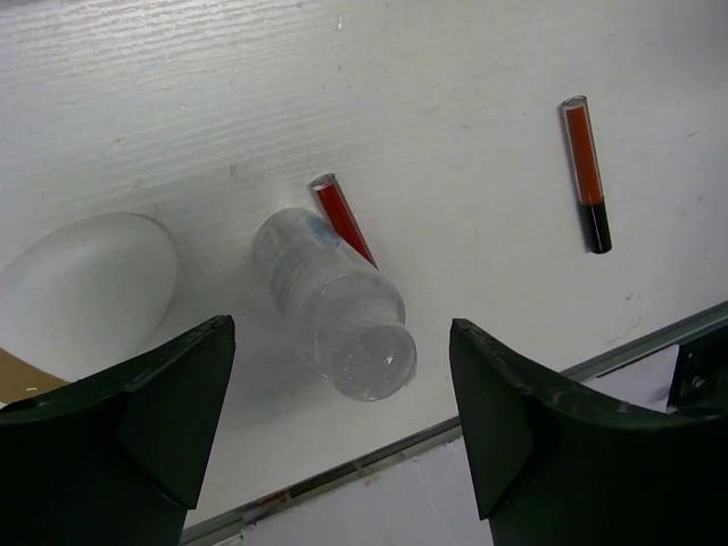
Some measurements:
Best lateral move for the gripper to line up with the white egg-shaped sponge located at 85,290: left.
Seen from the camera, the offset of the red-and-black stick located at 341,216 from the white egg-shaped sponge located at 85,290 is 10.6 cm to the right, 3.6 cm up and 4.3 cm forward.
